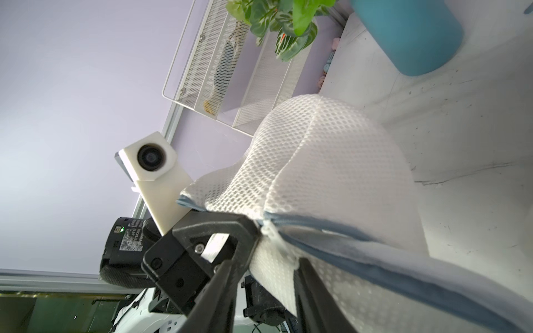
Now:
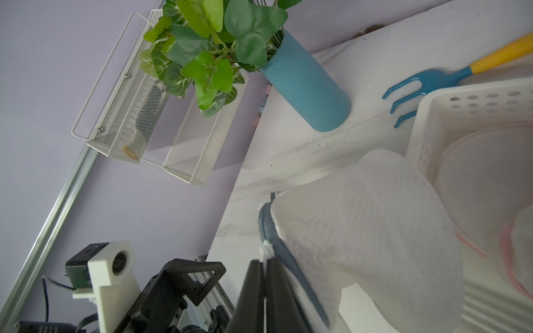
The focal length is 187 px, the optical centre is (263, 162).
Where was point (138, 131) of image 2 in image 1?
[216, 87]
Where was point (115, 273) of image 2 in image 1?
moved
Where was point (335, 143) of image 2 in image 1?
[434, 87]
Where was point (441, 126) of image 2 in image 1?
out of view
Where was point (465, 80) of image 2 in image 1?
out of view
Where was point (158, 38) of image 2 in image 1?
out of view
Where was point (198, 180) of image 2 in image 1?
hidden
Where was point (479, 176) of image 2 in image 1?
out of view
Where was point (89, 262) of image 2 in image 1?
moved
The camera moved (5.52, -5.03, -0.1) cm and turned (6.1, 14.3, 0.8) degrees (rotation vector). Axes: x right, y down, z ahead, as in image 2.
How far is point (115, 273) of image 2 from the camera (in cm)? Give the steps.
In image 1: it moved, so can't triangulate
Depth by eye ≈ 19.1 cm
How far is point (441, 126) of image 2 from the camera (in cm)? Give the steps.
In image 1: out of view, so can't triangulate
Depth by eye ≈ 26.2 cm
